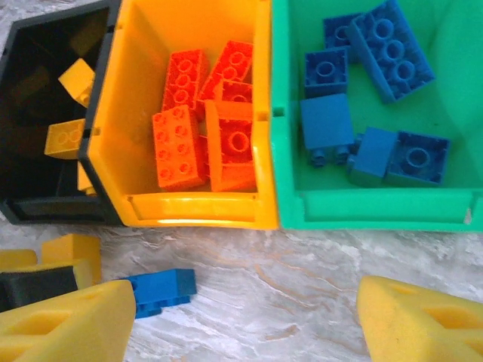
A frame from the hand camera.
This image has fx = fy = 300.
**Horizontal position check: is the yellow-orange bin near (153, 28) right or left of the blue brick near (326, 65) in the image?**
Left

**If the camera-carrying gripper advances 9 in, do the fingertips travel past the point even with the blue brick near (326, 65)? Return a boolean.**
True

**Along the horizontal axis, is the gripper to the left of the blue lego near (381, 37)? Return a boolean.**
True

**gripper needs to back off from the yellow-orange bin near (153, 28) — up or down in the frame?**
Down

